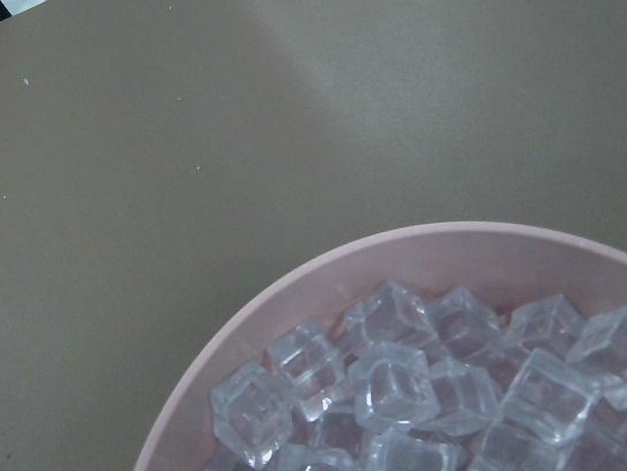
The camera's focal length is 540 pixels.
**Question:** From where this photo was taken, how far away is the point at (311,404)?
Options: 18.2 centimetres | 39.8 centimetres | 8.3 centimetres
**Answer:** 18.2 centimetres

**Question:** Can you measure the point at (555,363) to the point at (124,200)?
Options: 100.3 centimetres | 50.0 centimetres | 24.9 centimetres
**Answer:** 24.9 centimetres

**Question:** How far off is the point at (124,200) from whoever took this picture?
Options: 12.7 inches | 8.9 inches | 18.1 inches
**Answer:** 12.7 inches

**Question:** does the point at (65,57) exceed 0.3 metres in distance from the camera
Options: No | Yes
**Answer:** Yes

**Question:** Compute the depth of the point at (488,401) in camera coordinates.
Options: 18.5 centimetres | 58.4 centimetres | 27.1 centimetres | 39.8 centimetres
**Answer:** 18.5 centimetres

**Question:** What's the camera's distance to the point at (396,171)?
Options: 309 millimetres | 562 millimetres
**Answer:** 309 millimetres

